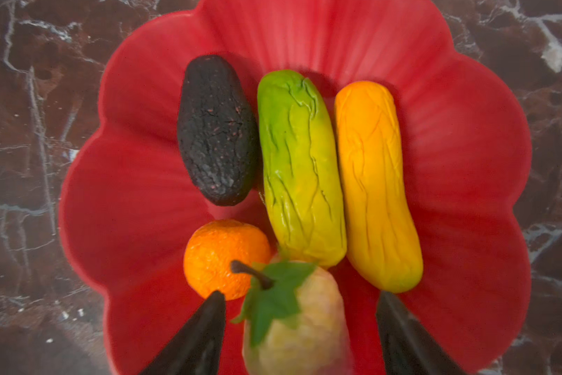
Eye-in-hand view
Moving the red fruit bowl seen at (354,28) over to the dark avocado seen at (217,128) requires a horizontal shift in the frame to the left.
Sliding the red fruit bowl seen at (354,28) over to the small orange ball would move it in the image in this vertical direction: down.
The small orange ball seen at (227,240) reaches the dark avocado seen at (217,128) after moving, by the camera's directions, 0.3 inches left, 2.3 inches up and 0.3 inches forward.
